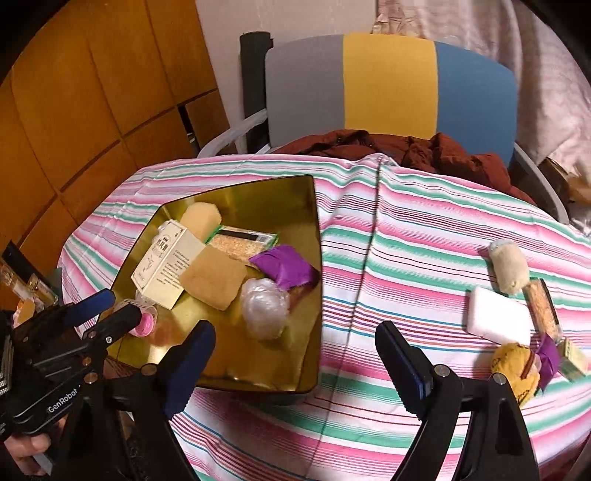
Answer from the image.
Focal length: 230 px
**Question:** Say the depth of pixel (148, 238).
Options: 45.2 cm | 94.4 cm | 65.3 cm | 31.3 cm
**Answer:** 31.3 cm

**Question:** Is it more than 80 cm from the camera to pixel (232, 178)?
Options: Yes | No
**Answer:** No

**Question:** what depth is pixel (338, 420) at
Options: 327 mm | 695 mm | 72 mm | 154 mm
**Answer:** 154 mm

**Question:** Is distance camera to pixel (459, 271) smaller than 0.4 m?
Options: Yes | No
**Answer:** Yes

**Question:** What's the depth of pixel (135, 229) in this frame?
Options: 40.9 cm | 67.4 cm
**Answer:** 40.9 cm

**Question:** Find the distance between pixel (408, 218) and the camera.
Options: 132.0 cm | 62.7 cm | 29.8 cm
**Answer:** 29.8 cm

